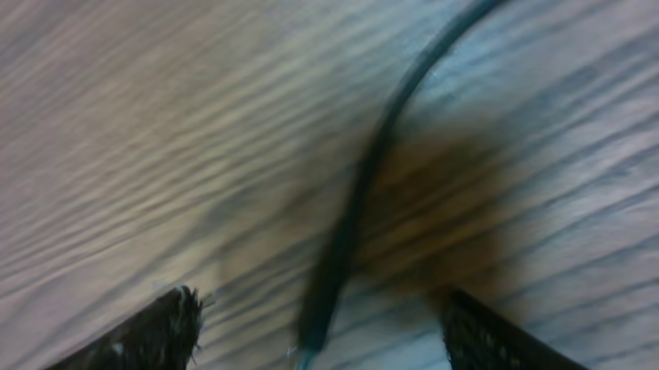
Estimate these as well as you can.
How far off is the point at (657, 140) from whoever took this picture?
Its depth is about 83mm.
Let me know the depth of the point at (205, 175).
Maybe 116mm.
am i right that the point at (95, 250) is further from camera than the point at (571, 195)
yes
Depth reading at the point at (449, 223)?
97mm from the camera.
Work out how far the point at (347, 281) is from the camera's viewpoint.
Roughly 107mm.
